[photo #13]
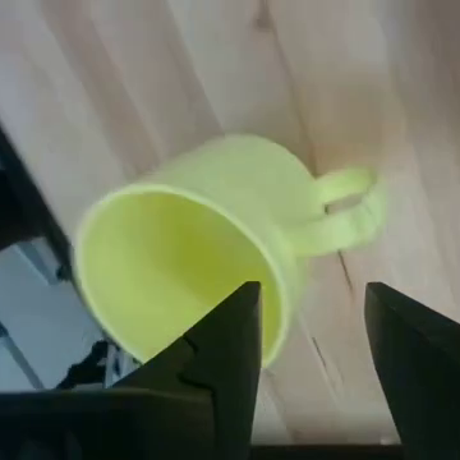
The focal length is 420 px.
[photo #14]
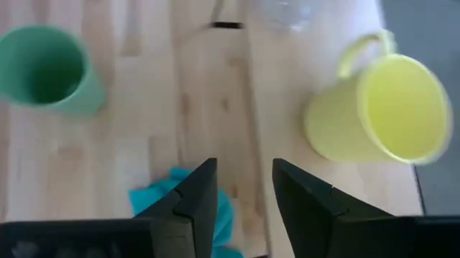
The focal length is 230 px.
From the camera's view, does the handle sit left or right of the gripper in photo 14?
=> right
